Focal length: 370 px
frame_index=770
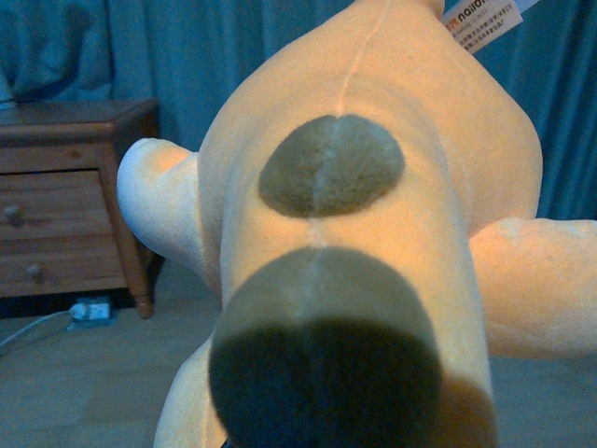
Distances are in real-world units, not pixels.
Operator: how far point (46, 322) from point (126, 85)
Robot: Approximately 66.1 cm.
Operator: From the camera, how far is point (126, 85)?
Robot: Approximately 101.4 cm.
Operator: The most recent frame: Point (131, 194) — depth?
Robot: Approximately 13.1 cm.
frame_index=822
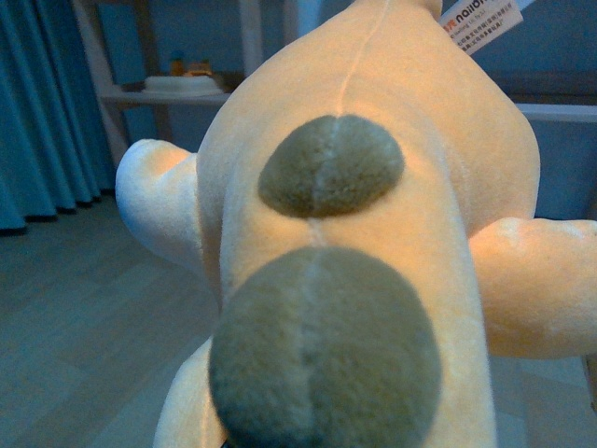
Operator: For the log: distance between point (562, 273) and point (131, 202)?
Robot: Approximately 13.2 cm.
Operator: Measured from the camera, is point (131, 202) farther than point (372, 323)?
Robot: Yes.
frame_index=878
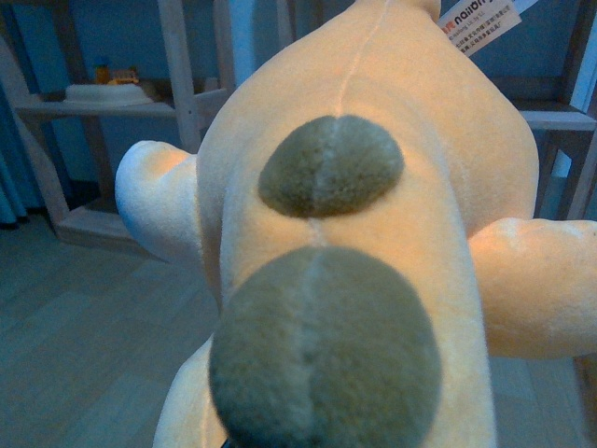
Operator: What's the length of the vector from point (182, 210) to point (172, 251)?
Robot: Approximately 1.5 cm.
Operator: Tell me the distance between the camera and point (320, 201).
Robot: Approximately 6.3 cm.
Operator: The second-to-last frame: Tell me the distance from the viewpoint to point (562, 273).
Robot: Approximately 9.3 cm.
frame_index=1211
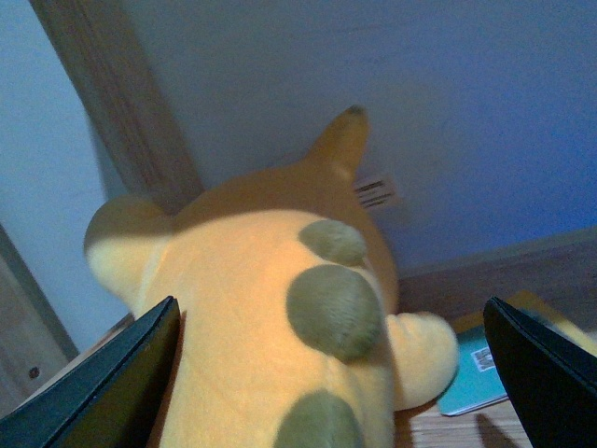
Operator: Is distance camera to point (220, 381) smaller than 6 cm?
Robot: No.
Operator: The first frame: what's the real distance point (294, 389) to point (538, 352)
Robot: Approximately 8.2 cm.
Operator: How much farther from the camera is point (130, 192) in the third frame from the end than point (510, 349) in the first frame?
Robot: 2.3 cm.
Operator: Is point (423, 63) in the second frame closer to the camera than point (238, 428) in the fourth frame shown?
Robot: No.
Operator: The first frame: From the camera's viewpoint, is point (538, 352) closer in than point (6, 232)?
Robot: Yes.
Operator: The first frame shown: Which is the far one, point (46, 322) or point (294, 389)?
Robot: Point (46, 322).
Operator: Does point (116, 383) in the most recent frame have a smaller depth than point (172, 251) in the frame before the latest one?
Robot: Yes.
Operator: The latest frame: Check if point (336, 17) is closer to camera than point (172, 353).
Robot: No.
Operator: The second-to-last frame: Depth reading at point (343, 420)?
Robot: Approximately 4.9 cm.
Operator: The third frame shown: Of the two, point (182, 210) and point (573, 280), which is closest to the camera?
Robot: Point (573, 280).
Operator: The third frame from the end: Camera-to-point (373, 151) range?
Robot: Approximately 6.6 cm.
